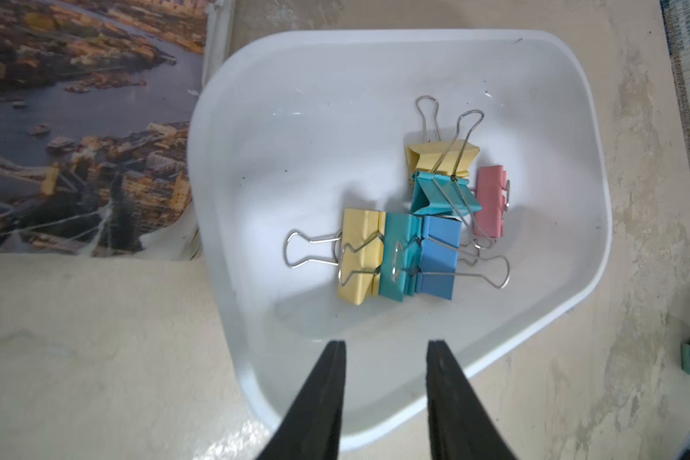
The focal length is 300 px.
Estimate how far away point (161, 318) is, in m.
0.15
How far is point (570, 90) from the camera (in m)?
0.21
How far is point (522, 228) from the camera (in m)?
0.26
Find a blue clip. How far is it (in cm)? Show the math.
Position in the image: (442, 196)
Opposite edges: (446, 215), (449, 176)
Size in the image = √((449 - 446)² + (215 - 176)²) = 39 px
Physical size ≈ 2.7 cm
Depth = focal length × physical size / size in the image = 300 × 2.7 / 39 = 20.8 cm
